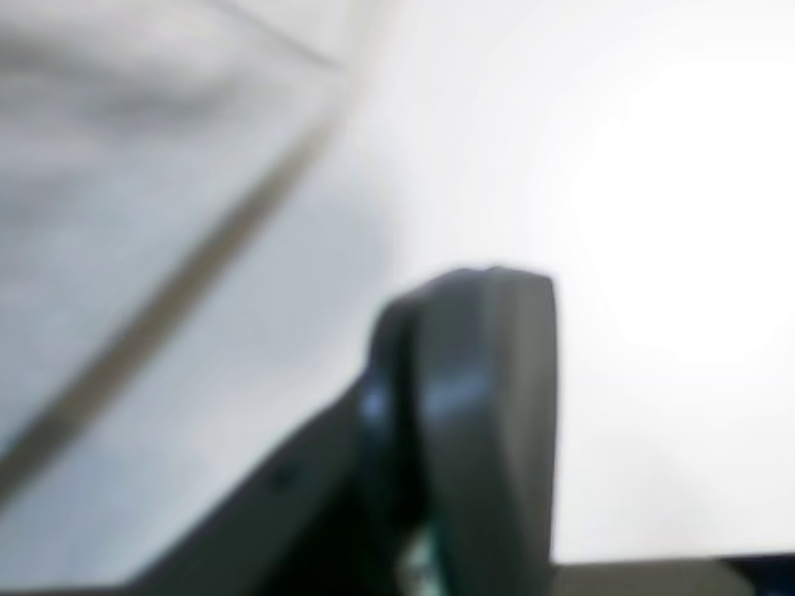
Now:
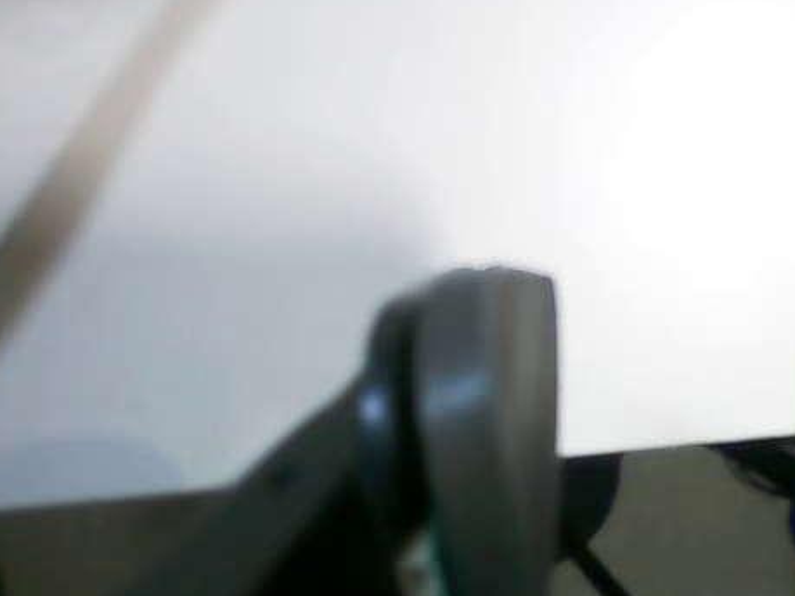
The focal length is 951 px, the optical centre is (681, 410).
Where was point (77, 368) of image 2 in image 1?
[153, 464]
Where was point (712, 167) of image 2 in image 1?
[744, 312]
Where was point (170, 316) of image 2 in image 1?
[244, 421]
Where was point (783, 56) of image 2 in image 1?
out of view
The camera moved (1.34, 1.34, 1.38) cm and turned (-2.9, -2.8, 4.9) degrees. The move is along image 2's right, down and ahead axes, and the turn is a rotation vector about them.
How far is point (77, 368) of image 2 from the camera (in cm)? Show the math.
Match in image 1: (153, 464)
Lens distortion: small
With the camera's turn undone = (153, 464) rotated by (2.9, 2.8, -4.9) degrees = (218, 457)
Parallax in x = 218 - 77 = 141 px
Pixels from centre = 218 - 681 = -463 px
Depth = (focal length * move right - pixels from centre * move ahead) / parallax = (951 * 1.34 - (-463) * 1.38) / 141 = (1274.34 - (-638.94)) / 141 = 1913.28 / 141 = 13.6 cm
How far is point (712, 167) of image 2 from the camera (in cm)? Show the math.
Match in image 1: (744, 312)
Lens distortion: small
With the camera's turn undone = (744, 312) rotated by (2.9, 2.8, -4.9) degrees = (781, 255)
Parallax in y = 255 - 167 = 88 px
Pixels from centre = 255 - 410 = -155 px
Depth = (focal length * move down - pixels from centre * move ahead) / parallax = (951 * 1.34 - (-155) * 1.38) / 88 = (1274.34 - (-213.9)) / 88 = 1488.24 / 88 = 16.9 cm
